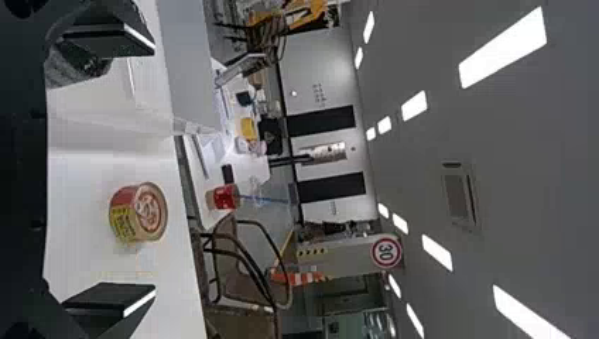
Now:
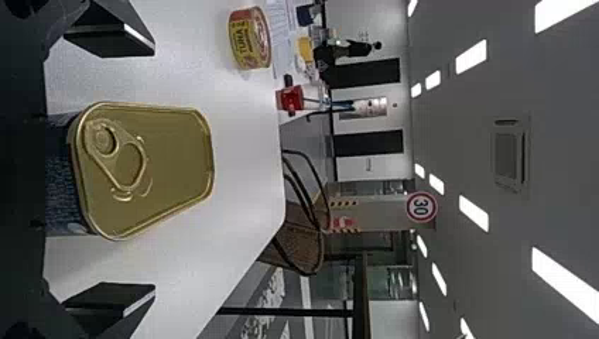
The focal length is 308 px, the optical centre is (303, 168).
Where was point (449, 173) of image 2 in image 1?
[411, 213]
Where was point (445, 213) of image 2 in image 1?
[412, 253]
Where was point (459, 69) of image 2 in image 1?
[406, 117]
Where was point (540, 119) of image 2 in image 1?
[480, 163]
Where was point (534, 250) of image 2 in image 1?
[494, 287]
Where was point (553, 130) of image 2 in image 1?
[492, 173]
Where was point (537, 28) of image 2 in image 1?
[464, 84]
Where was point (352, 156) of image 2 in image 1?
[317, 201]
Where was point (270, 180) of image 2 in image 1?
[180, 335]
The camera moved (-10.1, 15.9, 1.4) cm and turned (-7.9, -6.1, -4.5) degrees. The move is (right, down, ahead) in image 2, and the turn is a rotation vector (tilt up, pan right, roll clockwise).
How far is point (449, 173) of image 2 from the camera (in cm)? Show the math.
Same point in image 1: (411, 213)
Lens distortion: small
Corrected for the turn = (411, 213) rotated by (7.9, 6.1, 4.5) degrees = (445, 181)
Shift in y = 181 - 173 = 8 px, too small to triangulate
Estimated depth ≈ 604.6 cm
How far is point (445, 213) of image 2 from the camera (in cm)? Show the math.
Same point in image 1: (412, 253)
Lens distortion: small
Corrected for the turn = (412, 253) rotated by (7.9, 6.1, 4.5) degrees = (441, 221)
Shift in y = 221 - 213 = 8 px, too small to triangulate
Estimated depth ≈ 638.4 cm
